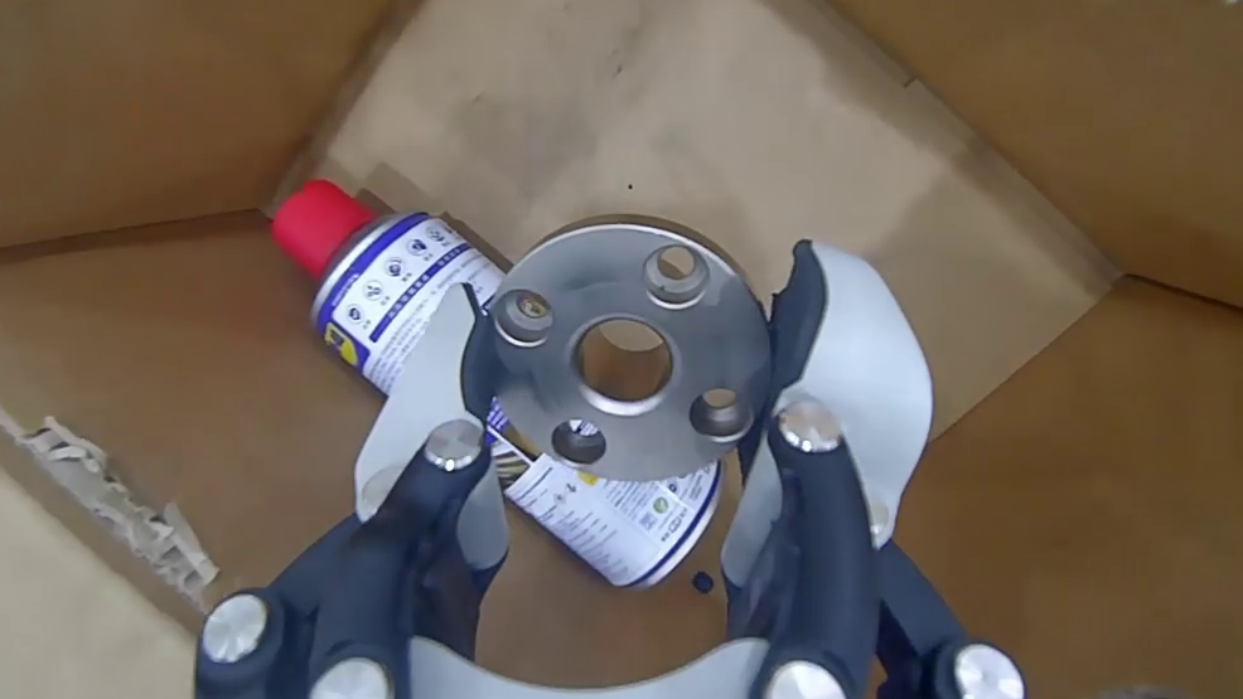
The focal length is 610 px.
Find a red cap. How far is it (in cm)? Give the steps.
Pixel: (320, 215)
Opposite edges: (288, 254), (346, 192)
Apparent size = sqrt((346 - 288)^2 + (254 - 192)^2) = 85 px
Real size ≈ 3.1 cm
Depth = focal length * real size / apparent size = 610 * 3.1 / 85 = 22.2 cm
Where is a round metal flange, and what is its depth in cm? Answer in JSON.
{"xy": [590, 280], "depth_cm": 11.6}
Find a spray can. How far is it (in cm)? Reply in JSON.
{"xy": [382, 271], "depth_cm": 20.5}
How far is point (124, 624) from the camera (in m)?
0.13
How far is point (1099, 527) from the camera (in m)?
0.16
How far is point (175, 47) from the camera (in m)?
0.17
